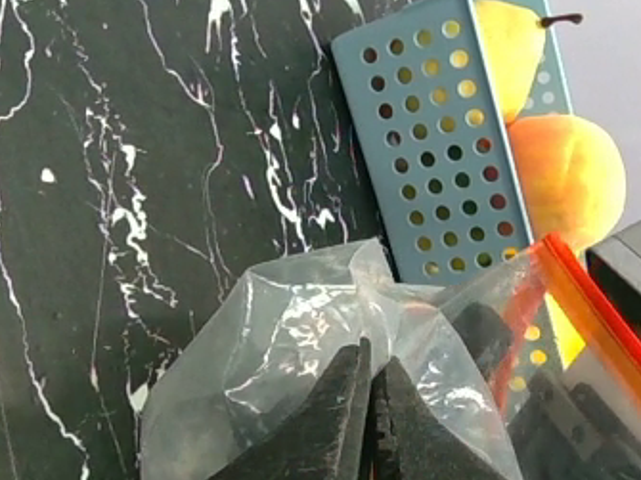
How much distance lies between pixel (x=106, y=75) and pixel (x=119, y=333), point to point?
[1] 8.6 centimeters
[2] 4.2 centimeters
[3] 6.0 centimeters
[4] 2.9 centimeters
1
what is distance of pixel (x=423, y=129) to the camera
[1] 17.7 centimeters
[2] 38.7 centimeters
2
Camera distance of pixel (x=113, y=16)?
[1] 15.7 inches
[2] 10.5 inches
2
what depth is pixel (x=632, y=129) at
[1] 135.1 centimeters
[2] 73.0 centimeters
2
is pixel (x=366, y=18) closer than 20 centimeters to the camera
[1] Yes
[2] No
2
